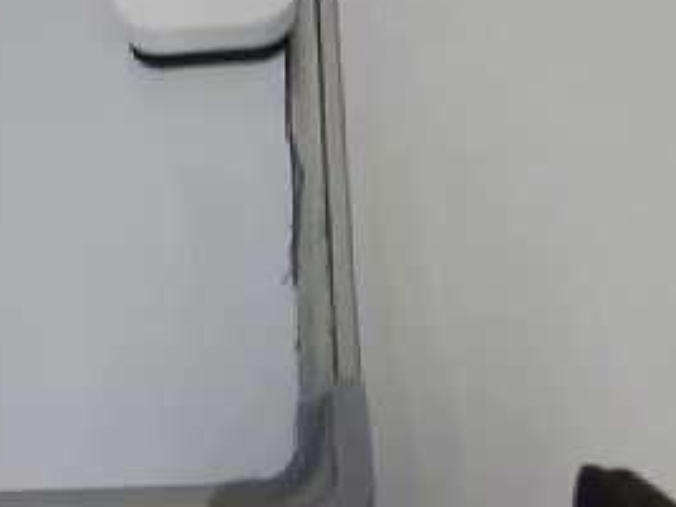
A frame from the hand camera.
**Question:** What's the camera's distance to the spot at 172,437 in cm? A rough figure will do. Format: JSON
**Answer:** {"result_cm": 34}

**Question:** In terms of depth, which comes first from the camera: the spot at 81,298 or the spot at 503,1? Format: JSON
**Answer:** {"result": "spot at 81,298"}

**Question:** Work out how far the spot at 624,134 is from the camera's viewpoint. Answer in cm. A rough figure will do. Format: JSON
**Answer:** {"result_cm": 41}

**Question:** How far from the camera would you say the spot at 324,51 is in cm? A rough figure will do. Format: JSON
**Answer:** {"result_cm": 42}

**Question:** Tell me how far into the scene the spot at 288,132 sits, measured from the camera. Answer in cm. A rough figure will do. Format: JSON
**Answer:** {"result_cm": 39}

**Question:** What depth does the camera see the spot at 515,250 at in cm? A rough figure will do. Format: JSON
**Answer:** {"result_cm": 38}

